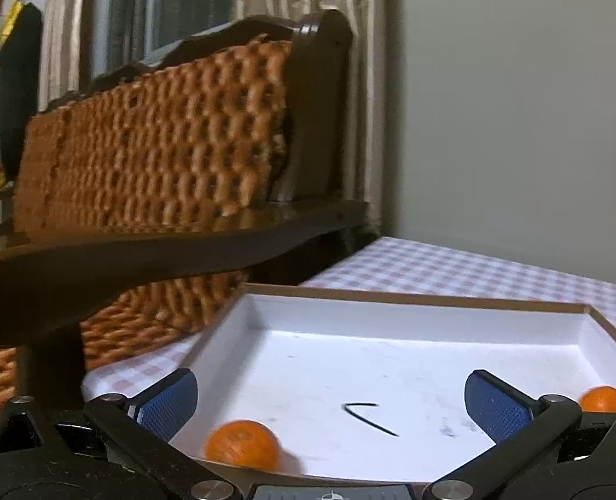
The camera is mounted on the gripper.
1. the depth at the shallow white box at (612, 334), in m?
about 0.269 m
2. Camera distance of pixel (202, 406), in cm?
about 25.2 cm
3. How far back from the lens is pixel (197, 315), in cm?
about 69.0 cm
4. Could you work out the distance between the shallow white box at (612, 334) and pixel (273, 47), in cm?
about 63.0 cm
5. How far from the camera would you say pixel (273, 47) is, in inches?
about 24.7 in
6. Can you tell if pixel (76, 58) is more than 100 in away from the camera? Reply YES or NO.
NO
